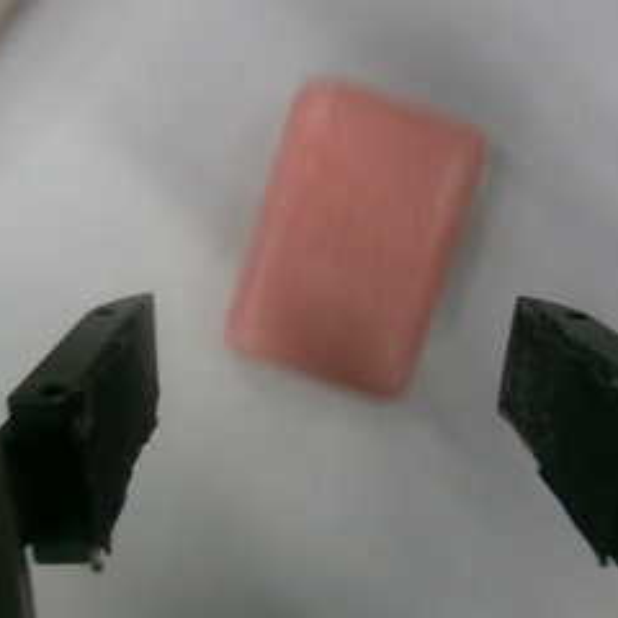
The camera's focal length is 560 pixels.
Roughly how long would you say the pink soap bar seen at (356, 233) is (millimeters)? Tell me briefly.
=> The estimate for the length of the pink soap bar seen at (356, 233) is 73 mm.
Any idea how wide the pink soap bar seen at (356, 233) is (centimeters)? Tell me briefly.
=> The pink soap bar seen at (356, 233) is roughly 5.1 cm across.
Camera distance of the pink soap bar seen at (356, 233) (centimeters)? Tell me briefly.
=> The z-distance from the camera to the pink soap bar seen at (356, 233) is 14.4 cm.
